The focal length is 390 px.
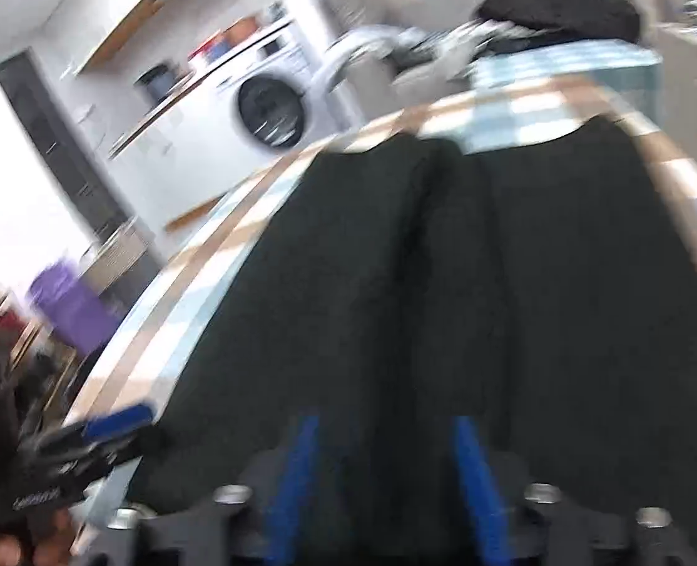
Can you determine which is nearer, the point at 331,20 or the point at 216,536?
the point at 216,536

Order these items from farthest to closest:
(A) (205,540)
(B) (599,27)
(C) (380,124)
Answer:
1. (B) (599,27)
2. (C) (380,124)
3. (A) (205,540)

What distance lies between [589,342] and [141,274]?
1.84m

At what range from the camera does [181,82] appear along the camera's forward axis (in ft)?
7.36

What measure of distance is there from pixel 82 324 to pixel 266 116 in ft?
5.24

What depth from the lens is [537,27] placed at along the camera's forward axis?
1.23 m

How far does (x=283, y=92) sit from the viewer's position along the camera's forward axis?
2016 mm

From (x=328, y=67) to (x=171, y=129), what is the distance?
141.1cm

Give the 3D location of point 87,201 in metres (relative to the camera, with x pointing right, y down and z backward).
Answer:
(-2.304, -0.784, -2.802)

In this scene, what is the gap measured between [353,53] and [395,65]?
22.7 cm

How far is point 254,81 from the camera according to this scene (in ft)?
6.55

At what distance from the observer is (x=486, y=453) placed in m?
0.09

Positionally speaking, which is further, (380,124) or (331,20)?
(331,20)

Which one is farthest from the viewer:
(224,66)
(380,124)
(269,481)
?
(224,66)

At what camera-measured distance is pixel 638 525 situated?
52mm

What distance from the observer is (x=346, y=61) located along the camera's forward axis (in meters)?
1.64

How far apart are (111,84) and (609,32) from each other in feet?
11.83

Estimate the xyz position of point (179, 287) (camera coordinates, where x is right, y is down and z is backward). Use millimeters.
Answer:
(-185, 1, -396)

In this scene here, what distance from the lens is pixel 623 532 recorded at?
53 mm

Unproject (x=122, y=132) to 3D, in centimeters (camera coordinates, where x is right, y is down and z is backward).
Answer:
(-198.5, -136.1, -279.2)

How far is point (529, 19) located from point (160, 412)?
1.80 metres

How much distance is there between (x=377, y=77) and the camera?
1662mm

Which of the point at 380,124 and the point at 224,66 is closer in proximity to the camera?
the point at 380,124
